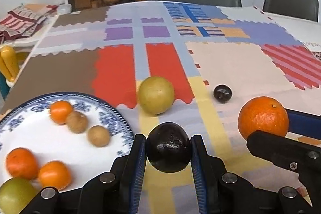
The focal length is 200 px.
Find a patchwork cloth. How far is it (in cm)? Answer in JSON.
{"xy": [235, 61], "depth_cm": 38.7}
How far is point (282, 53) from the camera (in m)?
0.441
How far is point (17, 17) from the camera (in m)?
1.029
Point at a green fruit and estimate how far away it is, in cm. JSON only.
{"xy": [16, 196], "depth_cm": 12.1}
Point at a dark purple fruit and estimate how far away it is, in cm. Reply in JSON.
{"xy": [169, 147], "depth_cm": 10.7}
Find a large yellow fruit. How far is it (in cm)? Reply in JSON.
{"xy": [155, 95], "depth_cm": 24.6}
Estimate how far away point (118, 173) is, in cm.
8.3
